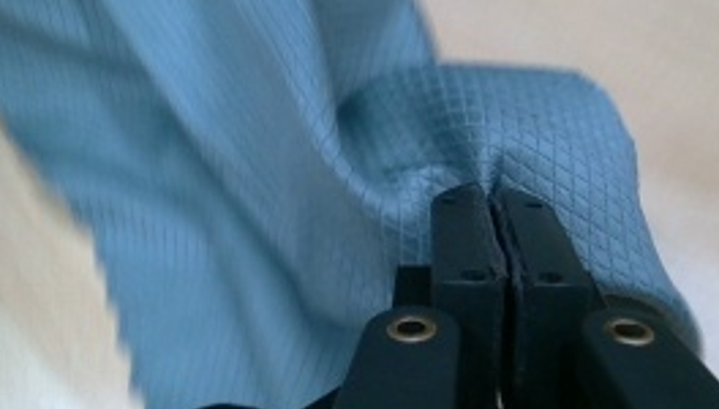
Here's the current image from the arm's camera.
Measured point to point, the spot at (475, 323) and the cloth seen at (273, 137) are 7.7 cm apart.
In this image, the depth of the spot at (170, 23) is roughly 16.4 cm.
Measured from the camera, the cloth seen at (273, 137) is 13.9 cm away.
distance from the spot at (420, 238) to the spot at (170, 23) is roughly 10.0 cm
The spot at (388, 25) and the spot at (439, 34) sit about 6.7 cm from each other.
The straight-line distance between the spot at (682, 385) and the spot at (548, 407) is 2.3 cm.
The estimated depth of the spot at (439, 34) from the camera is 21.1 cm.
